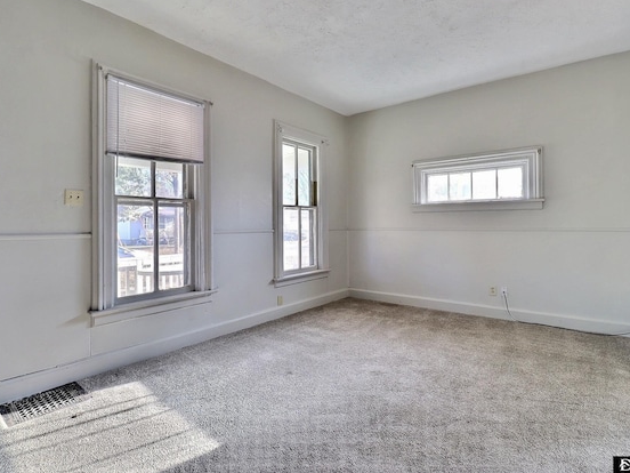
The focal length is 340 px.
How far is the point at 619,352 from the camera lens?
269cm

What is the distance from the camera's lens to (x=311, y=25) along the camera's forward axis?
2692 millimetres

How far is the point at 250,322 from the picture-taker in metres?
3.58

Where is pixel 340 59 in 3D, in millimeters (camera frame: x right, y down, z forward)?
(256, -1714, 3252)

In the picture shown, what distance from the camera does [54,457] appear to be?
1.64m

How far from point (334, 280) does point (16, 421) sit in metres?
3.46

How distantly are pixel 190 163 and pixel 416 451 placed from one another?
275cm

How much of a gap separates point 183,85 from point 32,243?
1.70 metres

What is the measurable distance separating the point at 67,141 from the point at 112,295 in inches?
44.3

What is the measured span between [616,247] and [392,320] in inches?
89.7

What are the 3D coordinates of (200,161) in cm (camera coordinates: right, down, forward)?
(-103, -68, 309)

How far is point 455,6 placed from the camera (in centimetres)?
240

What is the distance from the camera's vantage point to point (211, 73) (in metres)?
3.22

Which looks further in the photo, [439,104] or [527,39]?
[439,104]

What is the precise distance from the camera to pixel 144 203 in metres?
2.86

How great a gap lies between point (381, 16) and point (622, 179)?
269cm

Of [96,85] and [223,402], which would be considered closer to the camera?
[223,402]

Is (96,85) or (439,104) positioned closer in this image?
(96,85)

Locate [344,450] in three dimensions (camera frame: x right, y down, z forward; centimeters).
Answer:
(14, 102, 162)

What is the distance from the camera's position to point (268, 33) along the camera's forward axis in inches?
111

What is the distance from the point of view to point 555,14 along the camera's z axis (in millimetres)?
2470

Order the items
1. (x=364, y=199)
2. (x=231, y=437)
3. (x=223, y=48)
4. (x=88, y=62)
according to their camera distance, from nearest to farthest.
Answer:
(x=231, y=437), (x=88, y=62), (x=223, y=48), (x=364, y=199)

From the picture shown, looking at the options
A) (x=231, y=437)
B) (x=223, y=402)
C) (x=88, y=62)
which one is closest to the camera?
(x=231, y=437)
